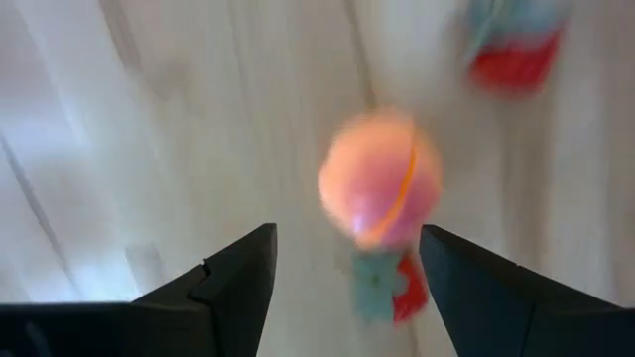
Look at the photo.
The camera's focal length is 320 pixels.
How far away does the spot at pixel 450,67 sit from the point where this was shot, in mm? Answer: 148 mm
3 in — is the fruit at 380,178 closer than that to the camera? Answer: no
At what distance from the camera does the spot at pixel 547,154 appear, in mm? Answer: 151 mm
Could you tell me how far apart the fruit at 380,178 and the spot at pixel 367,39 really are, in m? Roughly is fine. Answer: 0.07 m
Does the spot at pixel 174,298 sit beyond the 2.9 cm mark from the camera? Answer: yes
